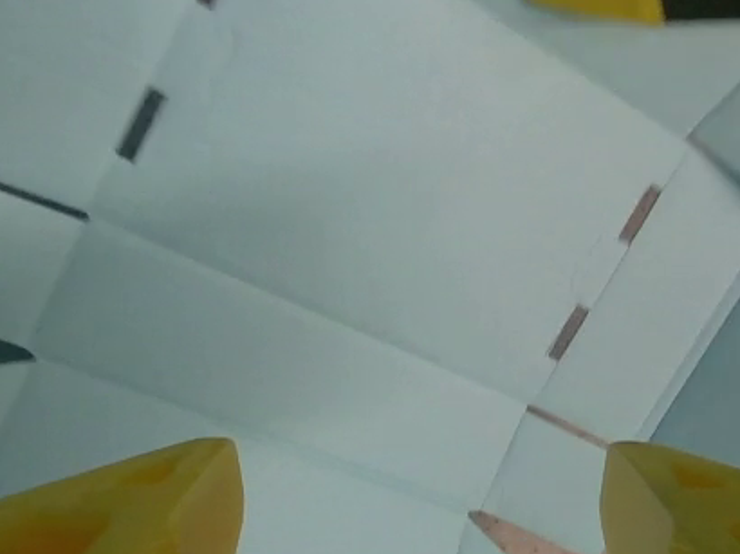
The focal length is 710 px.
Which way is the sheet near [376, 148], left or right of the gripper jaws? left
how much further forward from the gripper tips to the sheet near [376, 148]
Use centimetres. Leave out the unit. 12.2
